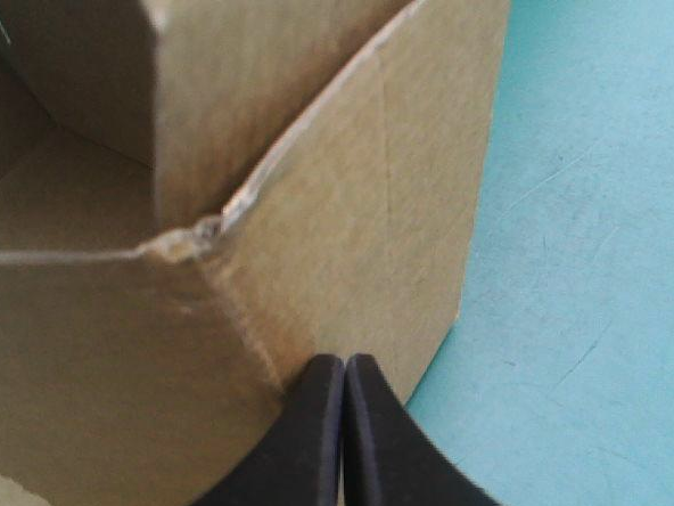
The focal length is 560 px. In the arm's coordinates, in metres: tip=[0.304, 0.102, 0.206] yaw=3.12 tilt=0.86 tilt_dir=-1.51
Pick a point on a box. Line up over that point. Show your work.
Box: pixel (401, 205)
Spot straight below the gripper: (365, 470)
Offset right in the image ≈ 0.014 m
Offset up in the image ≈ 0.046 m
Image right, in the arm's axes = (cos(yaw), sin(yaw)) = (cos(3.12), sin(3.12)) = (-1.000, 0.022)
Image up, in the arm's axes = (-sin(yaw), cos(yaw)) = (-0.022, -1.000)
Move = offset right × image right + offset up × image up = 0.014 × (-1.000, 0.022) + 0.046 × (-0.022, -1.000) = (-0.015, -0.046) m
New position = tip + move = (0.304, 0.102) + (-0.015, -0.046) = (0.289, 0.056) m
Distance to move = √((-0.015)² + (-0.046)²) = 0.048 m
Lined up before the move (within 0.02 m)? 0.048 ≥ 0.02, so no
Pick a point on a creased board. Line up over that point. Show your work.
Creased board: pixel (350, 170)
Spot straight below the gripper: (365, 470)
Offset right in the image ≈ 0.003 m
Offset up in the image ≈ 0.035 m
Image right, in the arm's axes = (cos(yaw), sin(yaw)) = (cos(3.12), sin(3.12)) = (-1.000, 0.022)
Image up, in the arm's axes = (-sin(yaw), cos(yaw)) = (-0.022, -1.000)
Move = offset right × image right + offset up × image up = 0.003 × (-1.000, 0.022) + 0.035 × (-0.022, -1.000) = (-0.004, -0.035) m
New position = tip + move = (0.304, 0.102) + (-0.004, -0.035) = (0.300, 0.067) m
Distance to move = √((-0.004)² + (-0.035)²) = 0.035 m
Lined up before the move (within 0.02 m)? 0.035 ≥ 0.02, so no
